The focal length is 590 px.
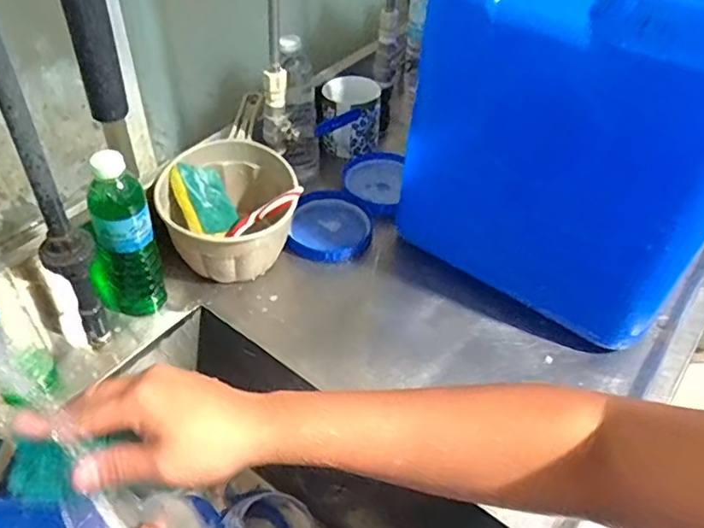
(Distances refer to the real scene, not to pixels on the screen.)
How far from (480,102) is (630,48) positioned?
0.14 meters

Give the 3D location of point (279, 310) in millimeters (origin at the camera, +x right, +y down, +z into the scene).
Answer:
(-88, 57, 710)

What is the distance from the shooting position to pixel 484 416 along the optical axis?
0.37m

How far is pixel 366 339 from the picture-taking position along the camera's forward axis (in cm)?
69.5

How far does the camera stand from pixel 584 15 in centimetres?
49.9

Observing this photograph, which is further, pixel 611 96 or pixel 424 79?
pixel 424 79

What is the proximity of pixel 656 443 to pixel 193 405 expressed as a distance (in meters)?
0.26

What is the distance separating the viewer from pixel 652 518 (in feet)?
1.08

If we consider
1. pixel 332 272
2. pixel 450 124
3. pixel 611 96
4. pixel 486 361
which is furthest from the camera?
pixel 332 272

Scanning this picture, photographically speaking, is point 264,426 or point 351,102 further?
point 351,102

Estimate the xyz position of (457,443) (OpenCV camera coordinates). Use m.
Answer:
(0.064, 0.110, 0.365)

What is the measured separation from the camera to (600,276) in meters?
0.63

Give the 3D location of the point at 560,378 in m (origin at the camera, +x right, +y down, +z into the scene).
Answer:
(0.230, 0.127, 0.669)

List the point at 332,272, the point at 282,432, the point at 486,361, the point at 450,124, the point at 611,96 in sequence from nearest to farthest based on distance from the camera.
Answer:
the point at 282,432 < the point at 611,96 < the point at 450,124 < the point at 486,361 < the point at 332,272

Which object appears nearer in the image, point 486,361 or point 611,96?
point 611,96

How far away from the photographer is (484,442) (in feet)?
1.19

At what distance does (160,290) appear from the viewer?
681 mm

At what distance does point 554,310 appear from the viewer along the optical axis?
2.225ft

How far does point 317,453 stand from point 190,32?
60.8cm

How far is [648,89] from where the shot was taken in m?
0.49

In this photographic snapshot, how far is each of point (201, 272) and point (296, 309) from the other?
0.13m

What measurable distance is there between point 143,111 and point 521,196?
48.8cm

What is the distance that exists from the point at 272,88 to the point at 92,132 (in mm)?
257
